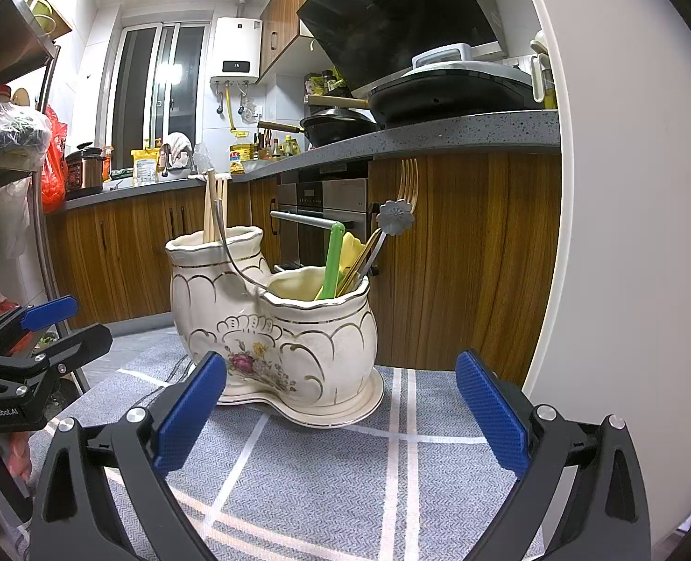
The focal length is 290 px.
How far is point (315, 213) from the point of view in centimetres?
81.4

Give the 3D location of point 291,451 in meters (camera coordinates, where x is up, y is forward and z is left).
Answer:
(-0.134, 0.194, 0.042)

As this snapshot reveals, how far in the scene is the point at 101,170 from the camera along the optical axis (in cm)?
110.2

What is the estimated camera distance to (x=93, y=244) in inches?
41.05

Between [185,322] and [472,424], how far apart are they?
25.0cm

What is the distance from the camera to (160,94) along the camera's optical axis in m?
1.480

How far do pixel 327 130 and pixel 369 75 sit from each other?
0.430 m

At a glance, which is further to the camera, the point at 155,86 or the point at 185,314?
the point at 155,86

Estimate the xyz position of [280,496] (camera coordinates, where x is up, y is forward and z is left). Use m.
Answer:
(-0.148, 0.151, 0.043)

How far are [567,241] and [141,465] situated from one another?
0.918ft

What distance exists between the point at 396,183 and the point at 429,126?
0.474 ft

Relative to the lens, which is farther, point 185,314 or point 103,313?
point 103,313

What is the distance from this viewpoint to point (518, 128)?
0.259 meters

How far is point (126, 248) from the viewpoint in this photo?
3.795 feet

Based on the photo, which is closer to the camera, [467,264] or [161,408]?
[161,408]

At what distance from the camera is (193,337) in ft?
0.640

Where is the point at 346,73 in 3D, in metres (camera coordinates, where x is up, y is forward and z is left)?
(1.075, 1.210, -0.011)

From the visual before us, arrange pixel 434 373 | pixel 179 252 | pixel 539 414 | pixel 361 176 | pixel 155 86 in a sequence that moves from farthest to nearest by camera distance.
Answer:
1. pixel 155 86
2. pixel 361 176
3. pixel 434 373
4. pixel 179 252
5. pixel 539 414

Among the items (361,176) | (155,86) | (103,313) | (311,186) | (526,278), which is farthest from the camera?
(155,86)

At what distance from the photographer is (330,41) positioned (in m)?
1.063

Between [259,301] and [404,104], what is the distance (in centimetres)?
37.7

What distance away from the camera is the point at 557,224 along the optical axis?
10.63 inches

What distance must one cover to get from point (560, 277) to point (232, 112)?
2.169m
